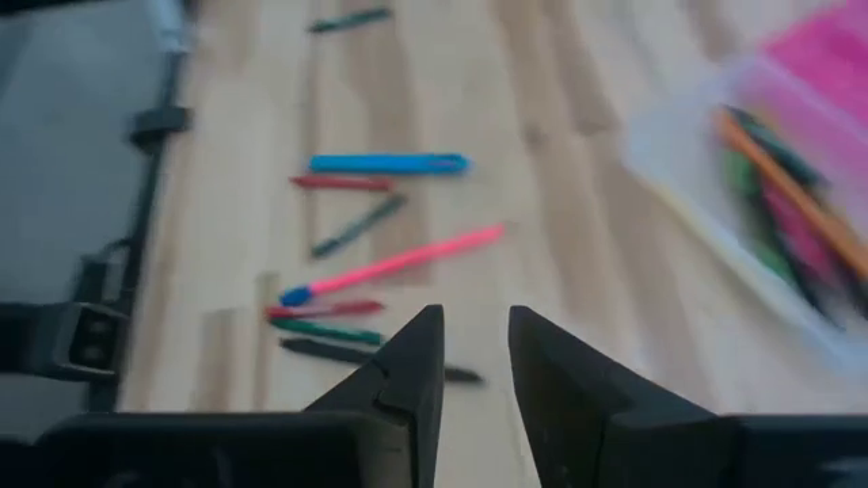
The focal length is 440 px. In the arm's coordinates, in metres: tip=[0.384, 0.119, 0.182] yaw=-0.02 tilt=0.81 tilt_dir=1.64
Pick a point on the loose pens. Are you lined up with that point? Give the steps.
Loose pens: at (393, 258)
Spot straight below the gripper: (480, 405)
Offset right in the picture ≈ -0.061 m
Offset up in the picture ≈ 0.107 m
Picture right, in the arm's axes = (cos(yaw), sin(yaw)) = (cos(-0.02), sin(-0.02)) = (1.000, -0.020)
Picture up, in the arm's axes = (-sin(yaw), cos(yaw)) = (0.020, 1.000)
Move = offset right · picture right + offset up · picture up = -0.061 · (1.000, -0.020) + 0.107 · (0.020, 1.000) = (-0.059, 0.108) m
New position = tip + move = (0.384, 0.119) + (-0.059, 0.108) = (0.325, 0.227) m
Distance to move = √((-0.059)² + 0.108²) = 0.123 m
Lined up (within 0.02 m)? 0.123 ≥ 0.02, so no
